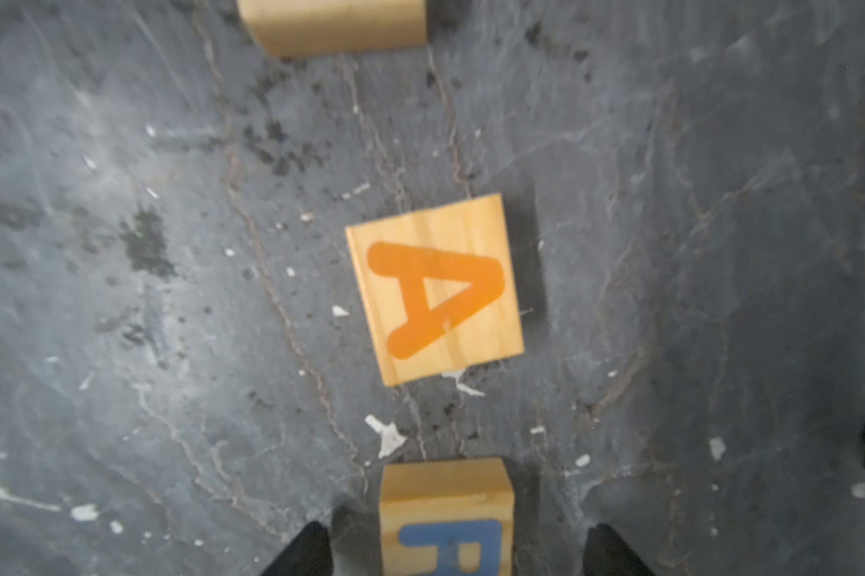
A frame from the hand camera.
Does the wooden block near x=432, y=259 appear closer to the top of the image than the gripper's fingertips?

yes

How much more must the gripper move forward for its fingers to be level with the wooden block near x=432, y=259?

about 0.7 cm

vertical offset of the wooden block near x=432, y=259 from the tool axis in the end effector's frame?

up by 6.5 cm

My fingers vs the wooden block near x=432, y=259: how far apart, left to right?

left by 0.7 cm

